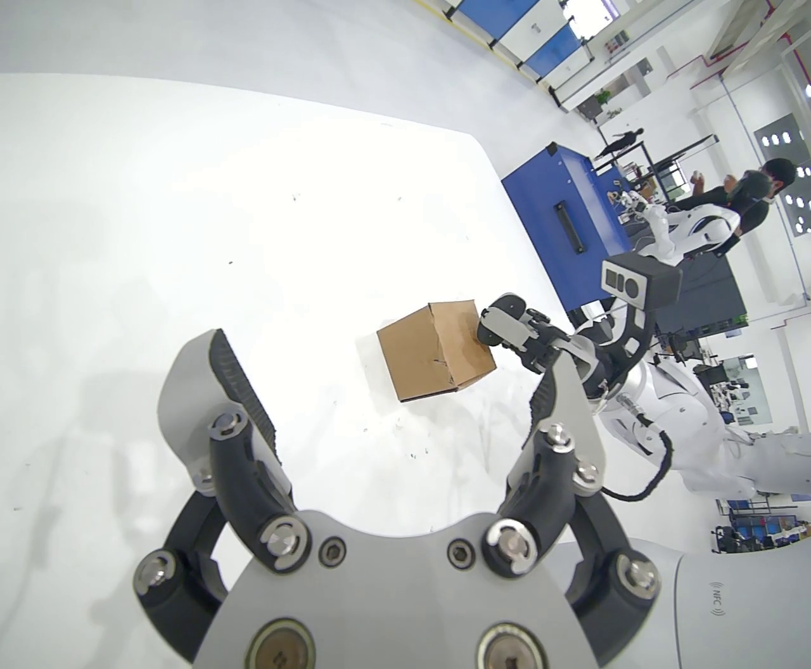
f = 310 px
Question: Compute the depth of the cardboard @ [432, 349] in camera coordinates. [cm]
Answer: Depth: 28.9 centimeters.

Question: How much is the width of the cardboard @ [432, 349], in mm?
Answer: It measures about 98 millimeters.

